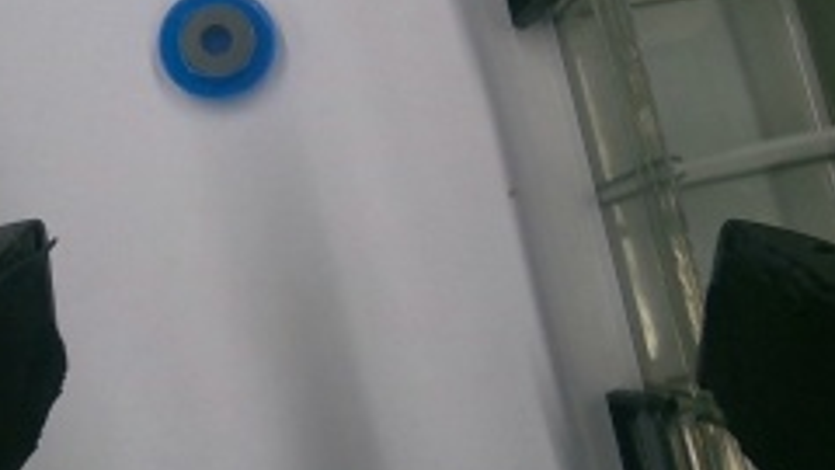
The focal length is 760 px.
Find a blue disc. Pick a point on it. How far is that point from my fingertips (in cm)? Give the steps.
Where the fingertips would meet: at (368, 249), depth: about 11.2 cm
Blue disc: at (220, 43), depth: about 18.8 cm
Ahead = object depth - fingertip depth = 18.8 - 11.2 = 7.6 cm
Right of the fingertips: about -3.0 cm
Down from the fingertips: about -4.7 cm
Straight-line distance = sqrt(ahead^2 + right^2 + down^2) = sqrt(7.6^2 + (-3.0)^2 + (-4.7)^2) = 9.4 cm
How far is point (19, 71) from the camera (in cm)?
19.3
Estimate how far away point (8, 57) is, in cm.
19.3
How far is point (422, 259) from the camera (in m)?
0.188
